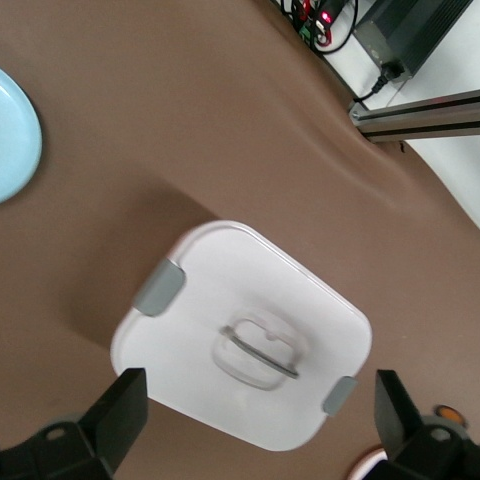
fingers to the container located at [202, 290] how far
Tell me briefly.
My estimate: 30.7 centimeters.
